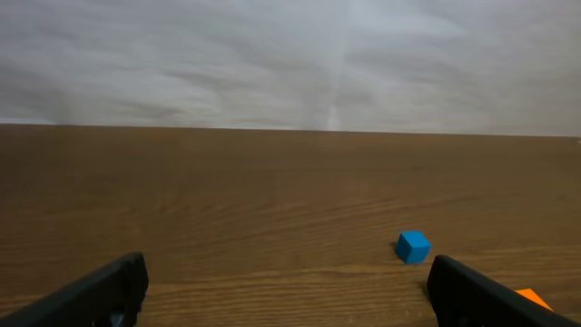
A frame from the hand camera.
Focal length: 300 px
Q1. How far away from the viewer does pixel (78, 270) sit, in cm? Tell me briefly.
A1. From where the picture was taken, pixel (78, 270) is about 29.5cm away.

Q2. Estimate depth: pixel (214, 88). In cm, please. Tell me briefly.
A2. Pixel (214, 88) lies at roughly 59.4cm from the camera.

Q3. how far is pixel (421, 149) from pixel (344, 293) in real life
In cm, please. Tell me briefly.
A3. A straight line from pixel (344, 293) to pixel (421, 149) would be 45.4cm long.

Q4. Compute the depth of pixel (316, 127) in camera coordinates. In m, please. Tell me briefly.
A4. The z-distance from the camera to pixel (316, 127) is 0.681m.

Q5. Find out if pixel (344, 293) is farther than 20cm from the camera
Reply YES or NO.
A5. YES

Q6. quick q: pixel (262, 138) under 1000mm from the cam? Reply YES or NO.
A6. YES

